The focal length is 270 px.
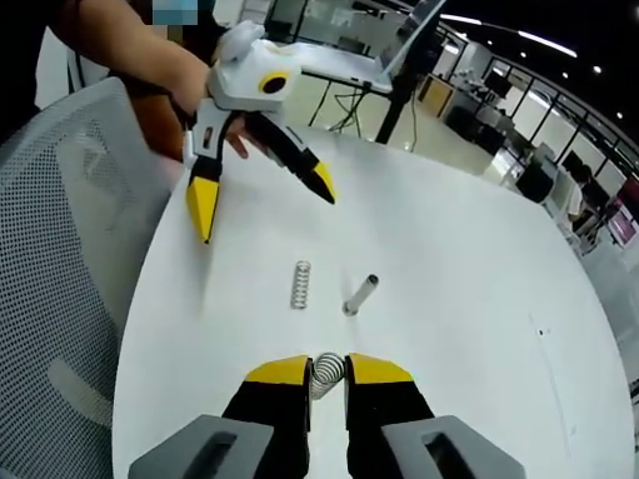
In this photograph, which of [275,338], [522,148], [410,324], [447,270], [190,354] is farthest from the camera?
[522,148]

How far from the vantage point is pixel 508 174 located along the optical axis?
12.335 ft

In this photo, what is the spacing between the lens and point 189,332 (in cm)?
20.3

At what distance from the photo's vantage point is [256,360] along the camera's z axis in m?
0.205

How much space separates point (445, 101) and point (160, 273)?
5.142 meters

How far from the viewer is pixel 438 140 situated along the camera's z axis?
336.3 centimetres

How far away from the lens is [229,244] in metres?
0.281

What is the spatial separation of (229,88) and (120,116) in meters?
0.137

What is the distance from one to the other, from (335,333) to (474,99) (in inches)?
203.67

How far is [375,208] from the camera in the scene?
0.407 m

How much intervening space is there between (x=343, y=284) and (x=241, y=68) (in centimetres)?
23.9

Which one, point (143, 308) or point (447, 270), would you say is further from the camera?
point (447, 270)

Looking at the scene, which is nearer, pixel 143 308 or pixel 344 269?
pixel 143 308

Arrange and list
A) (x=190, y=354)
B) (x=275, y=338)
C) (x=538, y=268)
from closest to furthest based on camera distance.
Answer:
(x=190, y=354) → (x=275, y=338) → (x=538, y=268)

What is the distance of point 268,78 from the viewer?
196 mm

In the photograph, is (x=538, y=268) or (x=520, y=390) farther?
(x=538, y=268)

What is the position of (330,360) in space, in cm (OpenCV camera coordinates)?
(0.5, 5.8, 11.8)

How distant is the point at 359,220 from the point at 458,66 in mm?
6265

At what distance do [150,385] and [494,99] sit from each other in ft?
18.441

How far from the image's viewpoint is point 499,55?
12.452 ft

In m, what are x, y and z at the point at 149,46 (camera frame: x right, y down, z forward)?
(-0.183, -0.208, 0.183)

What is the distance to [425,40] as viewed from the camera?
1.515 feet

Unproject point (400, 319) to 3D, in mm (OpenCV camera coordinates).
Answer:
(91, 89, 276)
